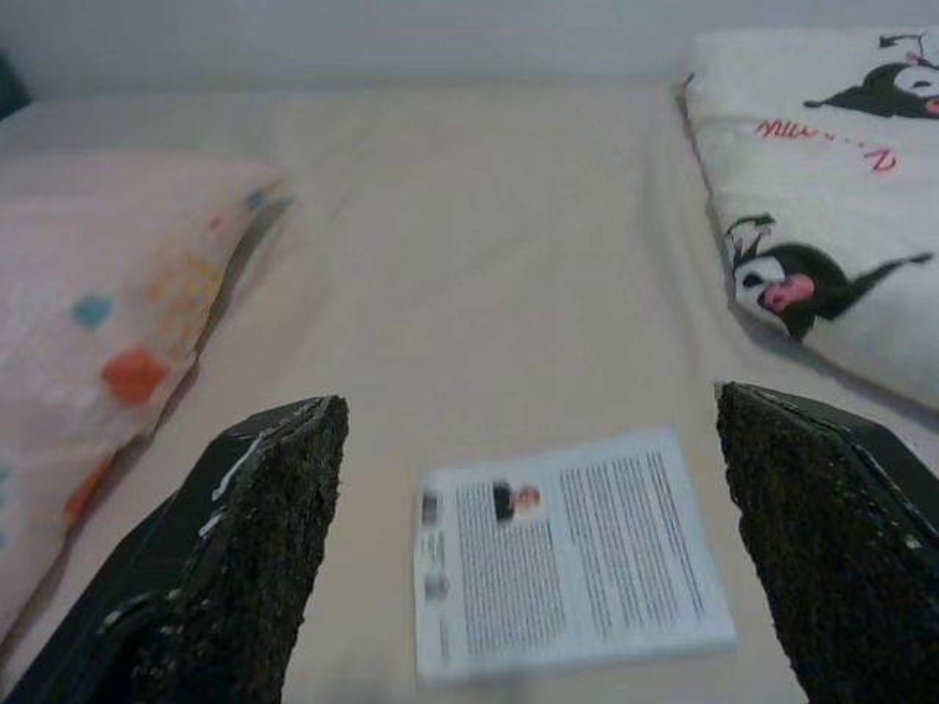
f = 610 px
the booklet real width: 192 mm
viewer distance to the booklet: 406 mm
